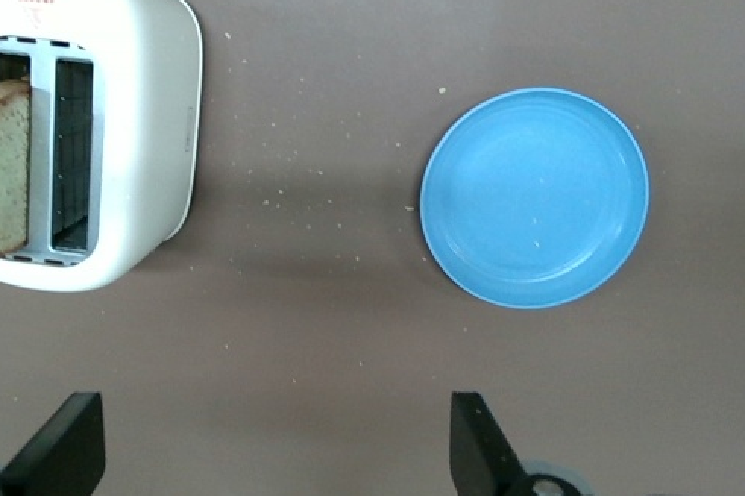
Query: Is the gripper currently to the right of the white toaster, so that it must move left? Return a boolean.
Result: true
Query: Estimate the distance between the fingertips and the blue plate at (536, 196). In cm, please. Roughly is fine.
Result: 42 centimeters
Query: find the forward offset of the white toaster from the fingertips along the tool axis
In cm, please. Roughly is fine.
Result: 22 centimeters
